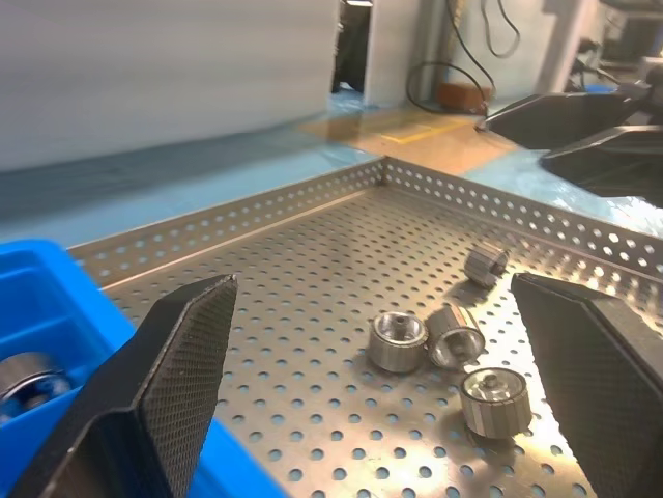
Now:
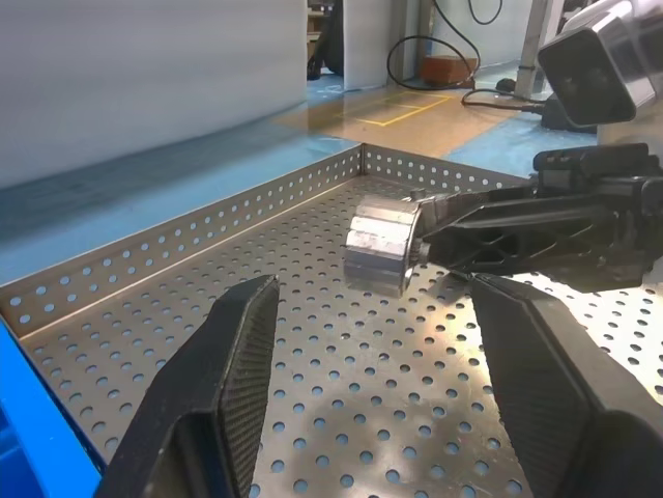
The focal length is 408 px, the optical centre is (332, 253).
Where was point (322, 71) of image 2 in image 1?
[342, 85]
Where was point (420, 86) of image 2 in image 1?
[435, 109]
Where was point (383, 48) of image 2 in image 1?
[404, 70]
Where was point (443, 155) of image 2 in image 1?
[459, 173]
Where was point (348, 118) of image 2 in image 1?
[366, 133]
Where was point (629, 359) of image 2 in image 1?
hidden
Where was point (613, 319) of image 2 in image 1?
hidden
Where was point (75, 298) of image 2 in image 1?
[121, 267]
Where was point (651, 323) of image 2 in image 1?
hidden
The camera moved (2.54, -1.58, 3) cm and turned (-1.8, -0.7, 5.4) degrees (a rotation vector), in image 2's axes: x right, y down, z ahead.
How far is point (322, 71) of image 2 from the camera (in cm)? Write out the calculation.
Match in image 1: (342, 85)
Lens distortion: small
With the camera's turn undone = (342, 85) rotated by (1.8, 0.7, -5.4) degrees = (330, 69)
Parallax in x = 330 - 322 = 8 px, too small to triangulate
Depth by eye: about 118.7 cm
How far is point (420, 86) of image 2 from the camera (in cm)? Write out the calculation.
Match in image 1: (435, 109)
Lens distortion: small
With the camera's turn undone = (435, 109) rotated by (1.8, 0.7, -5.4) degrees = (427, 84)
Parallax in x = 427 - 420 = 7 px, too small to triangulate
Depth by eye: about 100.7 cm
